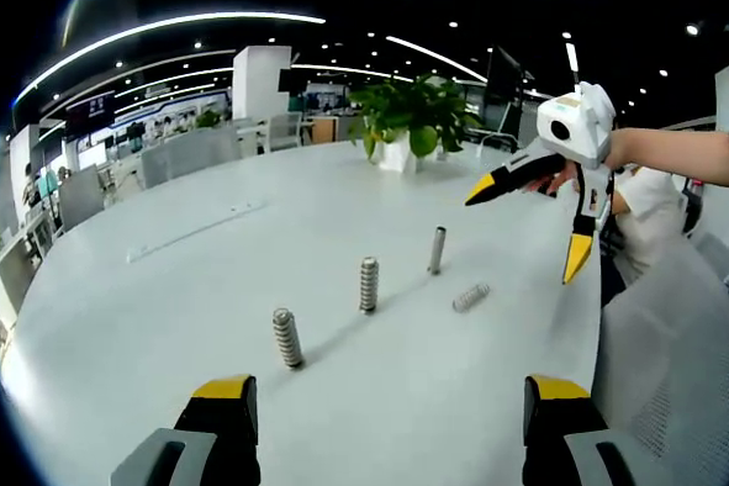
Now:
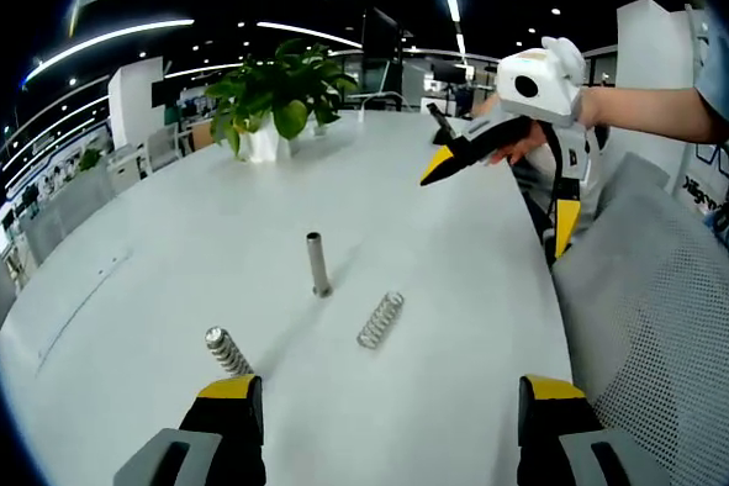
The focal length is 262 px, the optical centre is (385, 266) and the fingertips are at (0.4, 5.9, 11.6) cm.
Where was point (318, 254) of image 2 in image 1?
[441, 244]
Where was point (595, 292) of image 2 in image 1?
[631, 337]
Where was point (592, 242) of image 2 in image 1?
[636, 291]
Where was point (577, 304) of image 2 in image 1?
[616, 342]
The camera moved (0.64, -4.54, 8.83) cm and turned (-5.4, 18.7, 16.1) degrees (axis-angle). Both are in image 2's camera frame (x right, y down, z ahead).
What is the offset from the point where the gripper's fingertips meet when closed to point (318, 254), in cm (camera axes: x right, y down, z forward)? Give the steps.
Match in image 1: (441, 244)
Lens distortion: small
Corrected for the turn = (441, 244) rotated by (5.4, -18.7, -16.1) degrees = (344, 217)
Shift in y = 217 - 254 = -37 px
Pixels from centre = 217 - 266 = -49 px
Depth = (focal length × move down - pixels from centre × move ahead) / shift = (262 × (-4.54) - (-49) × 8.83) / (-37) = (-1189.48 - (-432.67)) / (-37) = -756.81 / (-37) = 20.5 cm
Right of the camera = (x - centre x) × depth / focal length = (318 - 385) × 20.5 / 262 = -5.2 cm
Down from the camera = (y - centre y) × depth / focal length = (254 - 266) × 20.5 / 262 = -0.9 cm
From the fingertips = (right, down, depth) - fingertips = (-5.2, -0.9, 20.5) - (0.4, 5.9, 11.6) = (-5.6, -6.8, 8.9) cm
If I closed now, would that point be between the fingertips? no
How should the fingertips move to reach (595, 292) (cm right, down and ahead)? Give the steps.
Match in image 1: (631, 337)
Lens distortion: too large to triangulate
Depth ≈ 18.7 cm
Right of the camera ≈ 19.8 cm
Down from the camera ≈ 2.5 cm
From the fingertips = (right, down, depth) - fingertips = (19.8, 2.5, 18.7) - (0.4, 5.9, 11.6) = (19.4, -3.4, 7.1) cm
If I closed now, would that point be between the fingertips? no
